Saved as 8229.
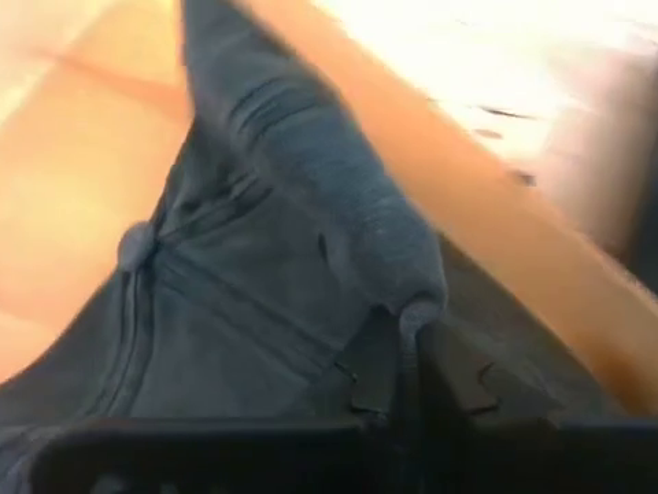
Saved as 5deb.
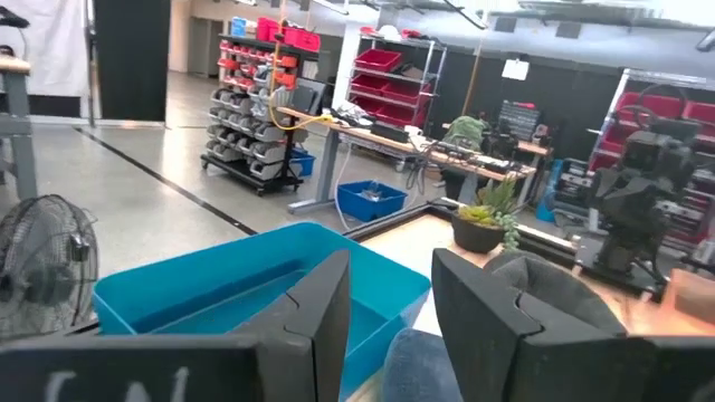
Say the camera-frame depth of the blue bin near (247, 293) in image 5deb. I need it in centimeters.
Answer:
39.7
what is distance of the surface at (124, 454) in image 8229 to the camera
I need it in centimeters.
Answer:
3.5
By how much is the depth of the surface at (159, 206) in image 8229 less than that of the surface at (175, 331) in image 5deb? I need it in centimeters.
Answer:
16.4
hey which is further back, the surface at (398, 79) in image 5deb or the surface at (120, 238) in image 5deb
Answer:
surface at (398, 79) in image 5deb
